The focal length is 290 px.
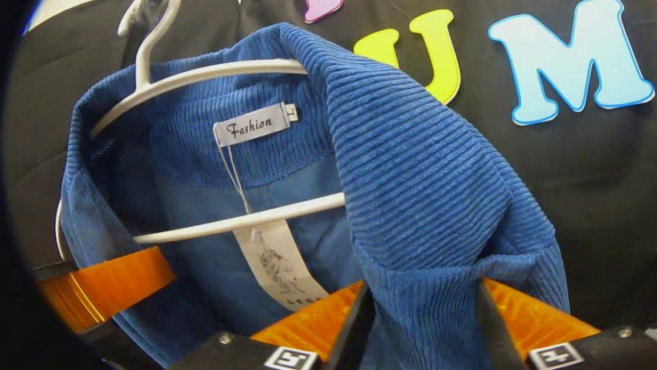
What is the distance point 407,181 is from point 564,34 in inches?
25.55

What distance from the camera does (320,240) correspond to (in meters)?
0.159

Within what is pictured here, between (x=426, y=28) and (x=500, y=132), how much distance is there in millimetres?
368

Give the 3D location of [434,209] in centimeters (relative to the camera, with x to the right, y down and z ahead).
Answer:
(4.0, 1.1, 10.4)

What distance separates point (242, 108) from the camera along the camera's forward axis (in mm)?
151

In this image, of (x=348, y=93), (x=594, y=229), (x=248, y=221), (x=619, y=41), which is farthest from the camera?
(x=594, y=229)

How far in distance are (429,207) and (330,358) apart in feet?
0.241

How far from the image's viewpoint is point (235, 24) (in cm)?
97.3

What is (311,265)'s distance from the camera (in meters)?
0.164

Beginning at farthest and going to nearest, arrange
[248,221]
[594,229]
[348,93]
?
[594,229]
[248,221]
[348,93]

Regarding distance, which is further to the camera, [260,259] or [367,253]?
[260,259]

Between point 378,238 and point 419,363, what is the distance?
9.1cm

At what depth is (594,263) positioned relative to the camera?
0.468 meters

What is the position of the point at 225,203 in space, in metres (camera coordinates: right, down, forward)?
(-0.065, 0.014, 0.170)

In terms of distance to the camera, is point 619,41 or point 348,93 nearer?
point 348,93

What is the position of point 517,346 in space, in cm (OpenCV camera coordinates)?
(5.2, 6.2, 6.3)

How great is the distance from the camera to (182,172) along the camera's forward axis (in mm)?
172

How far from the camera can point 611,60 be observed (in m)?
0.314

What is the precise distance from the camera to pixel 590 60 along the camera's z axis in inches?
13.76

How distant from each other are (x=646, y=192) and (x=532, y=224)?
640mm

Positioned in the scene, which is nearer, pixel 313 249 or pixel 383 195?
pixel 383 195

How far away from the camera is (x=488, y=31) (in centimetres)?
49.6

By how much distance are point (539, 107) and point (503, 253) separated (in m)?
0.563
